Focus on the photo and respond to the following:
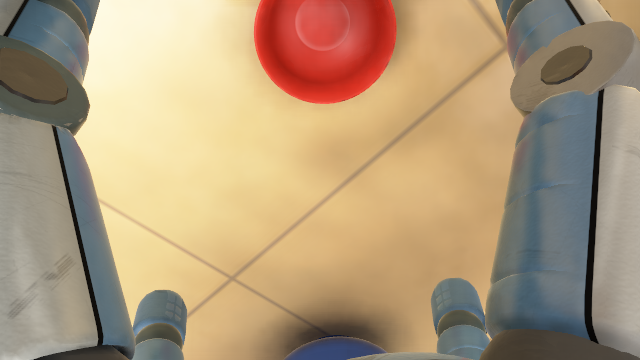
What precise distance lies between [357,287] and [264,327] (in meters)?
0.125

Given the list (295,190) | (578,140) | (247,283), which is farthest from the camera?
(247,283)

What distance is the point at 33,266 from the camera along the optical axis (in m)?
0.051

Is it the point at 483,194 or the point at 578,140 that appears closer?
the point at 578,140

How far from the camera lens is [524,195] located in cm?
6.4

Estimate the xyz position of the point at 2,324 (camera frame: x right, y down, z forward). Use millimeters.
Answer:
(-35, 16, 46)

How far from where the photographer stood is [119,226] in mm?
404

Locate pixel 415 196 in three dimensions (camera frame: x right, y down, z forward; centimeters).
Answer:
(9.1, 1.6, 40.1)

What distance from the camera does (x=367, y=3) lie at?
0.288m

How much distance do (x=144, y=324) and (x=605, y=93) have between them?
0.169 meters

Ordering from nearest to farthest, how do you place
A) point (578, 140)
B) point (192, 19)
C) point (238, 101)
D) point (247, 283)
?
point (578, 140) < point (192, 19) < point (238, 101) < point (247, 283)

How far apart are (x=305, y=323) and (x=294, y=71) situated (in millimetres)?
314

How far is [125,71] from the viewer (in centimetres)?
32.2

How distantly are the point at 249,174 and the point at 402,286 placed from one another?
0.220 m

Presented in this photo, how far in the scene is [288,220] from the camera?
16.14 inches

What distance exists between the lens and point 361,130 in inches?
14.15

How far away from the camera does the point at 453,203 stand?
408 mm

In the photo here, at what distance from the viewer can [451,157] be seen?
37.9 centimetres

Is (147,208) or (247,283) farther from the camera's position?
(247,283)

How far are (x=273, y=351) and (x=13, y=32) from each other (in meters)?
0.508

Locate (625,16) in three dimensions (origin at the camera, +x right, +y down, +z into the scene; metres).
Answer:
(0.231, -0.124, 0.317)

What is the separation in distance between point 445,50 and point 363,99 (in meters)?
0.073
